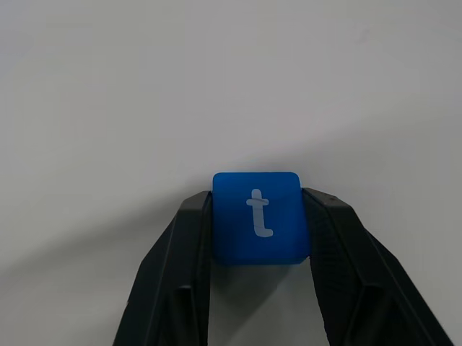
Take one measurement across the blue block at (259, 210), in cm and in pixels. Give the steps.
True span ≈ 3.0 cm
Endpoints: (259, 173), (261, 264)
Apparent span = √((261 − 259)² + (264 − 173)²) = 91 px
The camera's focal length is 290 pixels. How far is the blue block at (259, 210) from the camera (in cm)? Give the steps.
Depth = focal length × true span / apparent span = 290 × 3.0 / 91 = 9.6 cm
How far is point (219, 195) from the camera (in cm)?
9.4
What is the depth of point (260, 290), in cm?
9.6
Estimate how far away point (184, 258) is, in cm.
6.3
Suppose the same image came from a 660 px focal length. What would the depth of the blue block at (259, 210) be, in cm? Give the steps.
Depth = focal length × true span / apparent span = 660 × 3.0 / 91 = 21.8 cm
